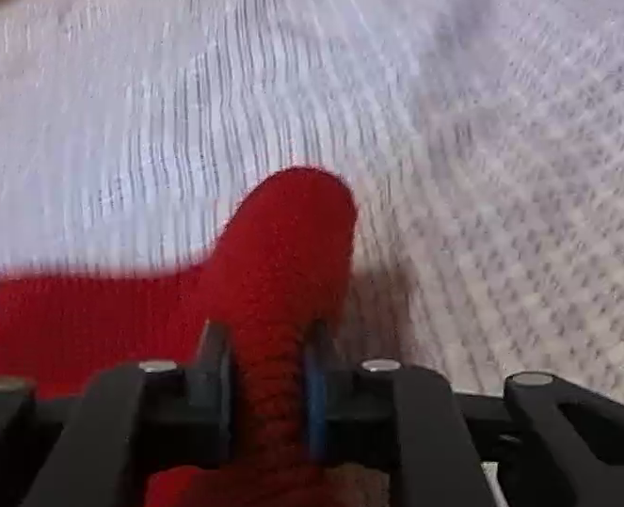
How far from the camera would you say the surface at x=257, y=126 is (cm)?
Roughly 33.6 cm.
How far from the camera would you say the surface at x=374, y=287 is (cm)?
Roughly 21.9 cm.
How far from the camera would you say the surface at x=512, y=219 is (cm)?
Roughly 21.6 cm.
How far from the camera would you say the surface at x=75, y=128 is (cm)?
Roughly 45.8 cm.
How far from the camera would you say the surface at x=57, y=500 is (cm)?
Roughly 6.4 cm.
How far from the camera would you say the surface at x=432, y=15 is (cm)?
Roughly 33.5 cm.
